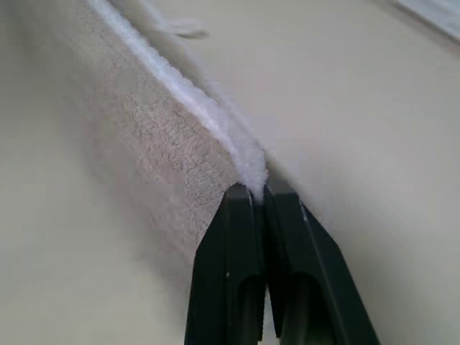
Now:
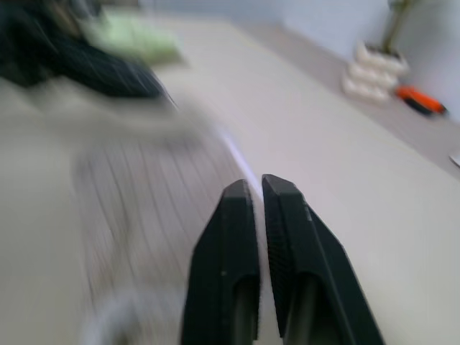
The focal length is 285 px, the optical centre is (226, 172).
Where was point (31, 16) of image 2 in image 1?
out of view
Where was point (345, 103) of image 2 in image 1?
out of view
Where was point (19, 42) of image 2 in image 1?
out of view
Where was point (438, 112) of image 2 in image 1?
out of view
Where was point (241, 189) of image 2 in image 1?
on the gripper
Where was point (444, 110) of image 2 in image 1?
out of view
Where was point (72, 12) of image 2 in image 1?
out of view
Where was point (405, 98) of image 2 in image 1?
out of view
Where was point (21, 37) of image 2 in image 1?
out of view
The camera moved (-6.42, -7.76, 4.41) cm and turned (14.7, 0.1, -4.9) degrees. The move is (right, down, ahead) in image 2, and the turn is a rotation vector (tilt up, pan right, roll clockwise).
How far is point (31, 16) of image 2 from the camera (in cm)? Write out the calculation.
Match in image 1: out of view, so can't triangulate
Depth by eye ≈ 15.1 cm
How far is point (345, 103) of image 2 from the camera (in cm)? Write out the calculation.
Match in image 1: out of view, so can't triangulate
Depth by eye ≈ 46.7 cm
